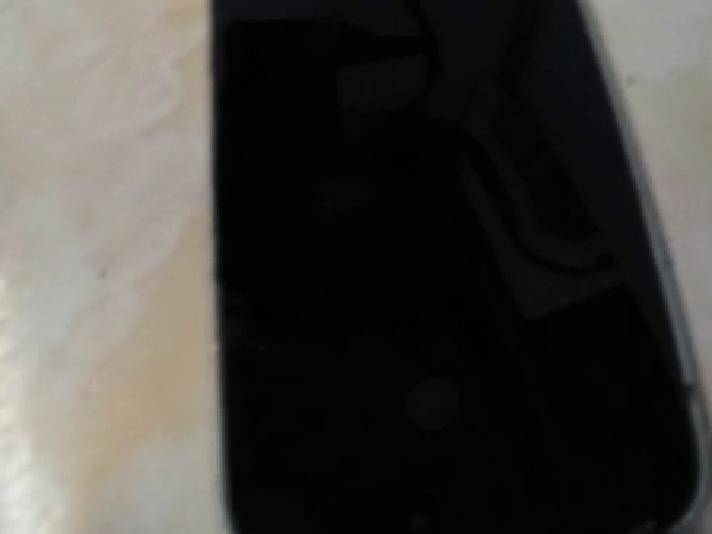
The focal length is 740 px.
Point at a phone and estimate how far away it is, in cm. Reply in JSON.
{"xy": [455, 359], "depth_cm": 10.9}
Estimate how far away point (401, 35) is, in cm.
13.6
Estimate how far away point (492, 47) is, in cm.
13.2
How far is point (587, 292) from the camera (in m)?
0.11
